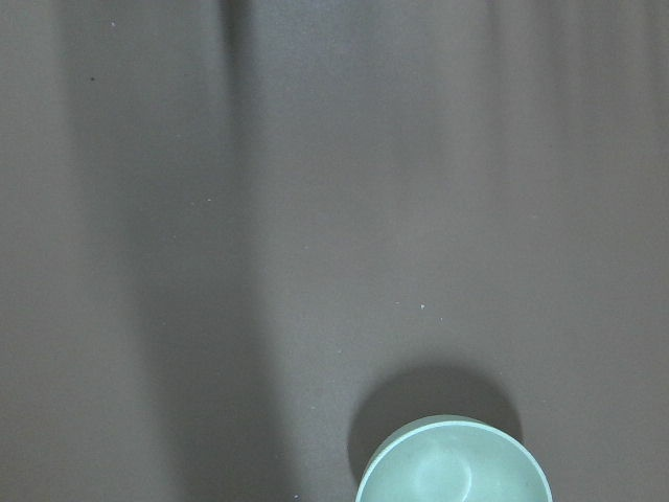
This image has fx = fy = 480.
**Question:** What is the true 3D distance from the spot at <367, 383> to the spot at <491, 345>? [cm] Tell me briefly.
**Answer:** Around 10.1 centimeters, point to point.

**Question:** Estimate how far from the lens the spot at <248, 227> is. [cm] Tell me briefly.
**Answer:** Around 36.8 centimeters.

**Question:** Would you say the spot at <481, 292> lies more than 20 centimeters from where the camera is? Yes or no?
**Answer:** yes

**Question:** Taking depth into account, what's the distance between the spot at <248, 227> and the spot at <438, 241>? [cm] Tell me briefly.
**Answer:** About 14.6 centimeters.

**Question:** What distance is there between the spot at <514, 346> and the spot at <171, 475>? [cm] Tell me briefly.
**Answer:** Around 28.4 centimeters, point to point.

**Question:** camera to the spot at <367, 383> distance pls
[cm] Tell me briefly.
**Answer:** Roughly 37.5 centimeters.

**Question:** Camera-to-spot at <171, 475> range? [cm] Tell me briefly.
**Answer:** 37.3 centimeters, roughly.

